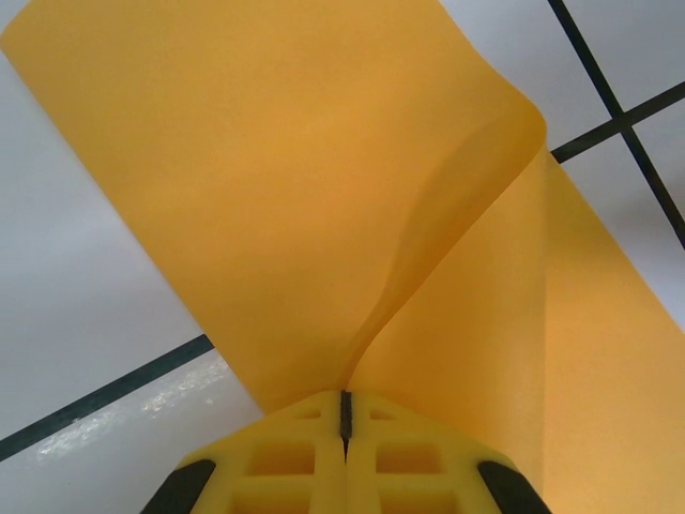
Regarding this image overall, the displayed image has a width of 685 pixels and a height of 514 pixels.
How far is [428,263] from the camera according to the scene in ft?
0.331

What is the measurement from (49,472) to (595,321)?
0.131 m

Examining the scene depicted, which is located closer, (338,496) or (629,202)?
(338,496)

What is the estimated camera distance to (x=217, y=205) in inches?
3.85

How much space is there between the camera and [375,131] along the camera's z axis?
0.339 ft

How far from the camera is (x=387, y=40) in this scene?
10.6 centimetres

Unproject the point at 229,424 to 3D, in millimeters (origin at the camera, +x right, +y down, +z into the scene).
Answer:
(-25, 37, 94)

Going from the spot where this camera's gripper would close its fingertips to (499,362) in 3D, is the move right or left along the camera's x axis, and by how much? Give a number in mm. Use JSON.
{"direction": "right", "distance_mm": 36}

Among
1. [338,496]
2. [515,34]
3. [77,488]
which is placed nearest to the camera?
[338,496]

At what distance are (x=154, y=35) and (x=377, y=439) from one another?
0.332ft

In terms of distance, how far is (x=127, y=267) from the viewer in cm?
9.5

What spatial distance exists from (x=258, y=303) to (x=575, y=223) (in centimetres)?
8.2

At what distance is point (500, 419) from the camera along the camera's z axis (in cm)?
9.8

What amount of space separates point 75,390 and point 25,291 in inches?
0.96

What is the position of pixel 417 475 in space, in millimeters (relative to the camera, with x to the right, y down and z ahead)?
(11, 30, 59)

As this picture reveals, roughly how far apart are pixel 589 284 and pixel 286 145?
8.3 cm

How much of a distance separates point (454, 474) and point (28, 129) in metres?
0.111

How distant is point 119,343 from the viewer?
0.093 m

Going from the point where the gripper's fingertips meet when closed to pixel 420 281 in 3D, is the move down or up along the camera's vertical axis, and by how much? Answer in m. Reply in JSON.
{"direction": "up", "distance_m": 0.029}

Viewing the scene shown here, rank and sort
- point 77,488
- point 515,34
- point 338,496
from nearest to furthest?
point 338,496 < point 77,488 < point 515,34

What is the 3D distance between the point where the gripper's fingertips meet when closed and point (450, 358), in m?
0.027

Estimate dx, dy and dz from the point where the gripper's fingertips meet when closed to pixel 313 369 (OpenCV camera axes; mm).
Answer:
(-8, -9, 3)

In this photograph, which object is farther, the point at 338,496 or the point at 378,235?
the point at 378,235

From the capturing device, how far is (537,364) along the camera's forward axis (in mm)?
101

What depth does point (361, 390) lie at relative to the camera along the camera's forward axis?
0.096 metres

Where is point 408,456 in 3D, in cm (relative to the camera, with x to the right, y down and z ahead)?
(1.1, 3.3, 7.0)
